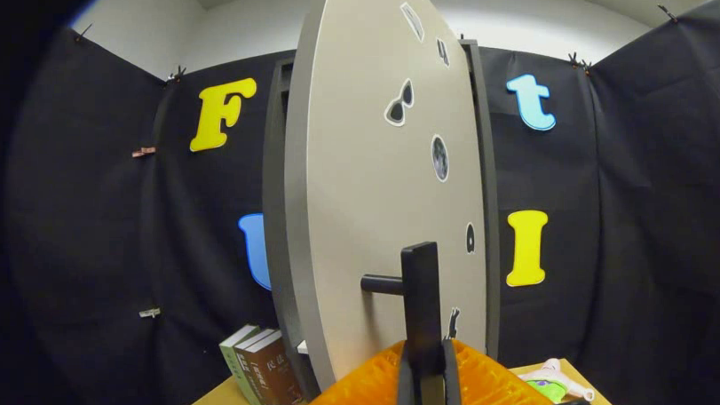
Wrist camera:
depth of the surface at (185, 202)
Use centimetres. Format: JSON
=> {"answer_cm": 98.4}
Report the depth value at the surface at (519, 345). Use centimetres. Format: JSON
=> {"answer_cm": 89.5}
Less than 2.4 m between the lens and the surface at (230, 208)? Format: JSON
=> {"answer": true}
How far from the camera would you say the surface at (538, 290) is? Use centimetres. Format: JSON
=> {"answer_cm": 89.7}
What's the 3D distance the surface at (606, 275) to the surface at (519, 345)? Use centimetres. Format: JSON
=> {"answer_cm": 48.4}
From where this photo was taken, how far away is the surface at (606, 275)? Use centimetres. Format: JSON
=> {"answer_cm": 78.8}
